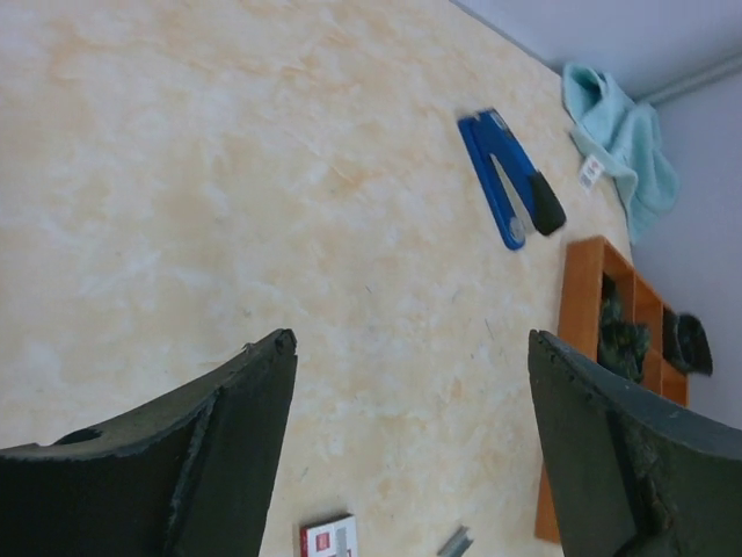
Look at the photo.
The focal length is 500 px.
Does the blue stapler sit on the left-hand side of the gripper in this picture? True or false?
False
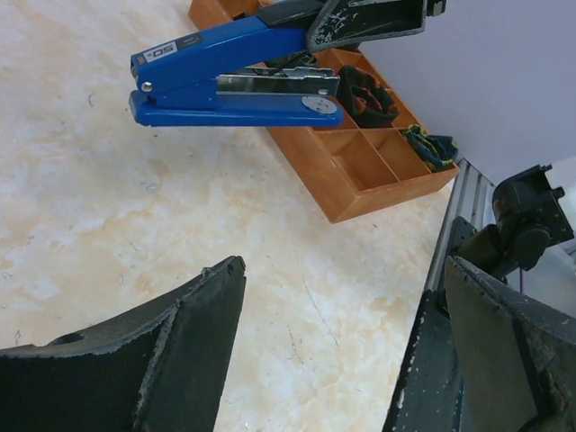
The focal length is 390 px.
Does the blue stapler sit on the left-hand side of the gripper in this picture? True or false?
True
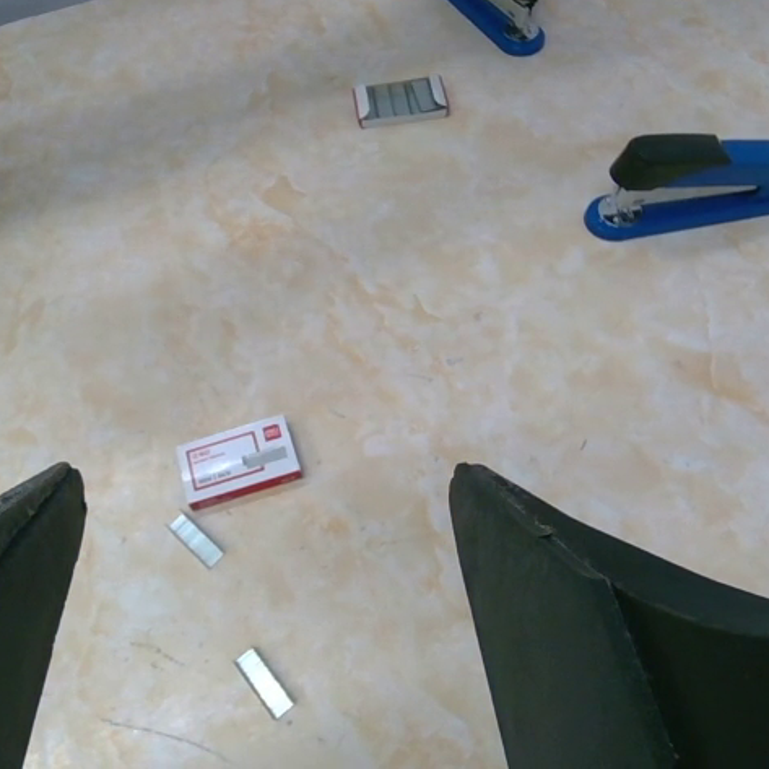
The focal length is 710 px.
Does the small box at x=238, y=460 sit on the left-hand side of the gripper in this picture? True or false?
True
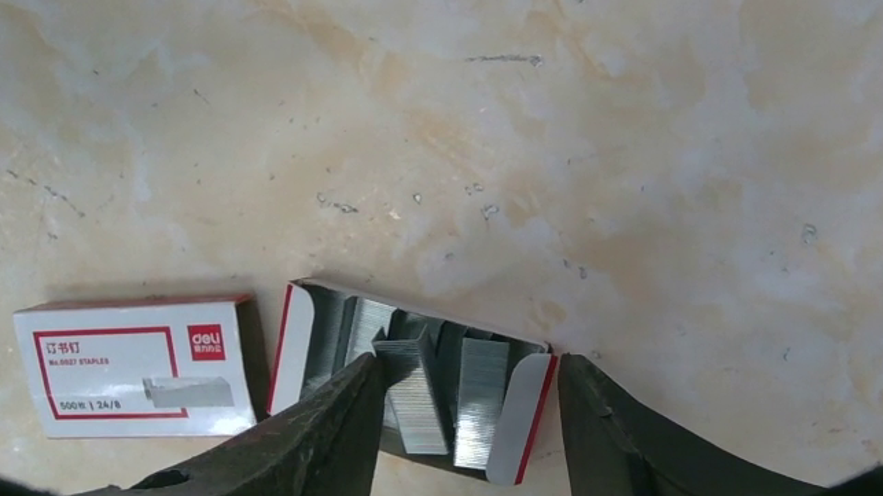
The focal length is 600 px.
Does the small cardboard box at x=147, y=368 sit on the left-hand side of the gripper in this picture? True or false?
True
